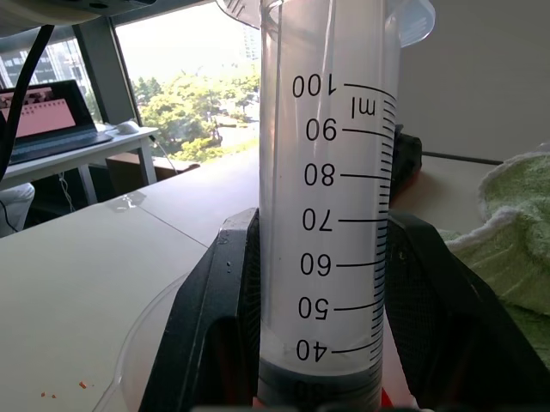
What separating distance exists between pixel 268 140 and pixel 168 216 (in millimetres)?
442

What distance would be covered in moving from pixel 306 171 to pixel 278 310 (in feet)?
0.106

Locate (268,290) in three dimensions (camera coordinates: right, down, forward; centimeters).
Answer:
(-0.1, 2.0, 8.0)

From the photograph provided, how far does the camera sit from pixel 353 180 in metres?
0.073

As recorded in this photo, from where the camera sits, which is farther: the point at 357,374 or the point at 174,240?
the point at 174,240

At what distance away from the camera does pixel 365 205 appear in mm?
74

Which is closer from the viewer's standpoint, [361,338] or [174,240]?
[361,338]

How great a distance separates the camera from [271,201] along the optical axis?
0.078 m

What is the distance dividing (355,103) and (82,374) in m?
0.274

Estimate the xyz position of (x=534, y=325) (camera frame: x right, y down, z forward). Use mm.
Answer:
(161, 74, 208)

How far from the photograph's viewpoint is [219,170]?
2.183ft

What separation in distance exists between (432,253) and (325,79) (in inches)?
1.65

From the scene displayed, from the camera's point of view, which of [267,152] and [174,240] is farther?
[174,240]

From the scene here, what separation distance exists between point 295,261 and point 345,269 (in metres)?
0.011

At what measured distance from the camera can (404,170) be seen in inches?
17.37

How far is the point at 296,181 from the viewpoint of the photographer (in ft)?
0.242

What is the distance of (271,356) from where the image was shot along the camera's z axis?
8.0 cm

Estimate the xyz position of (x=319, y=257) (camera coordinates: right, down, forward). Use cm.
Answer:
(1.0, 1.1, 7.4)

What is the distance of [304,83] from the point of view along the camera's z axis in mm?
72

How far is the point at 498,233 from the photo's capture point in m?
0.225
